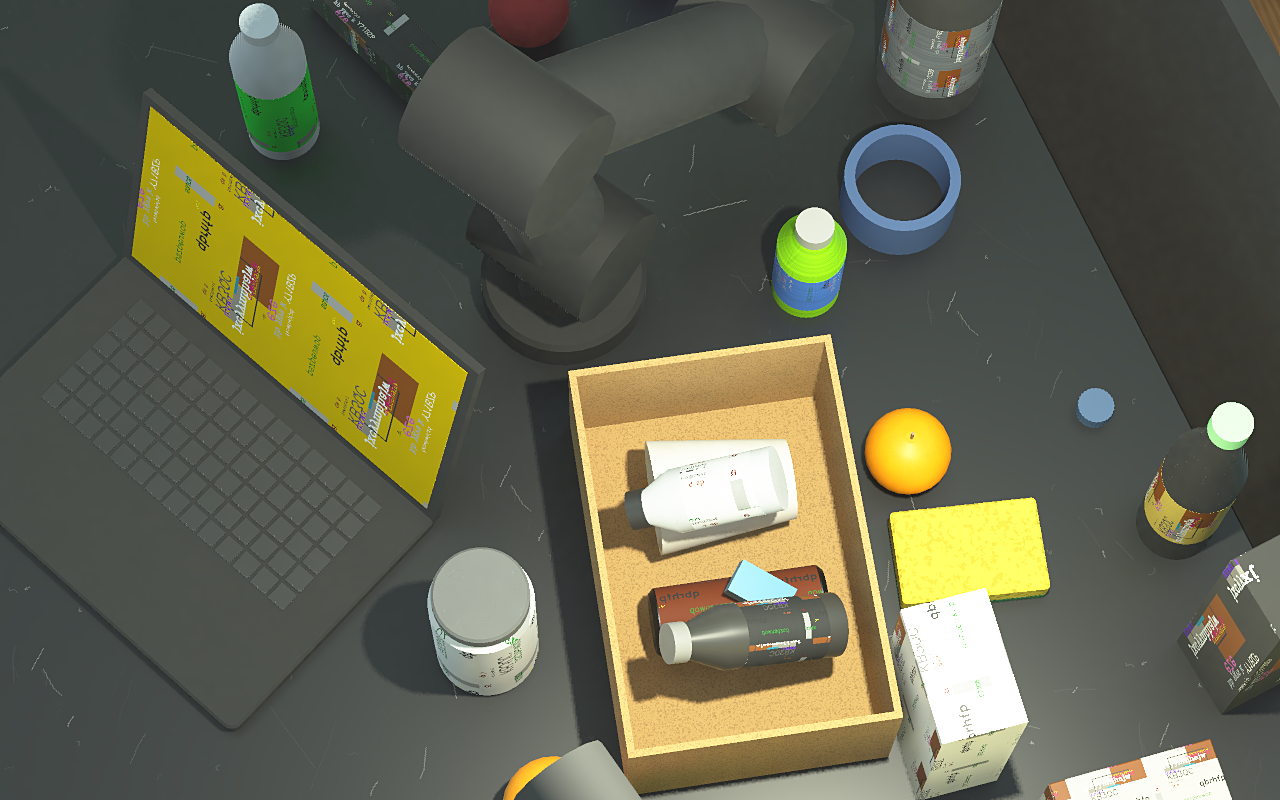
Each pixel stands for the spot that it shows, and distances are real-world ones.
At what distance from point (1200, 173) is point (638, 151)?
472mm

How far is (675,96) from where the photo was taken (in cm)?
207.2

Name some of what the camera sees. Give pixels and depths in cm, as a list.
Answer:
- sponge [969,552]: 226.4 cm
- bottle [759,633]: 213.7 cm

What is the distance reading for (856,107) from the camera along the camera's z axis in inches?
95.38

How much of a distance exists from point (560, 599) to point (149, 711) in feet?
1.063

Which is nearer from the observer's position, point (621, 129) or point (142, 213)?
point (621, 129)

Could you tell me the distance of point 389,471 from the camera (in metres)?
2.280

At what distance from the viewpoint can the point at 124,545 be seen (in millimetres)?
2273

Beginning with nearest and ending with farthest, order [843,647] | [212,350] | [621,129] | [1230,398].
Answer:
[621,129] < [843,647] < [212,350] < [1230,398]

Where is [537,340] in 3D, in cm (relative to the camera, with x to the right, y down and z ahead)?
(-8.0, -4.7, 231.0)

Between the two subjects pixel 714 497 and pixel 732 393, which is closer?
pixel 714 497

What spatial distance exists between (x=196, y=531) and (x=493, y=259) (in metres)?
0.312

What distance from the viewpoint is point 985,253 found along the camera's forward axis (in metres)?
2.378

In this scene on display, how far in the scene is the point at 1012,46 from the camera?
2812mm

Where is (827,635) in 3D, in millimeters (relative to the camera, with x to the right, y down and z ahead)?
(137, 173, 2159)

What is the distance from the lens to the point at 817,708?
2.242m

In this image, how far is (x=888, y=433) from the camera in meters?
2.262

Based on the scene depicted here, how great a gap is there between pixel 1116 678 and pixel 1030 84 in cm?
75.0
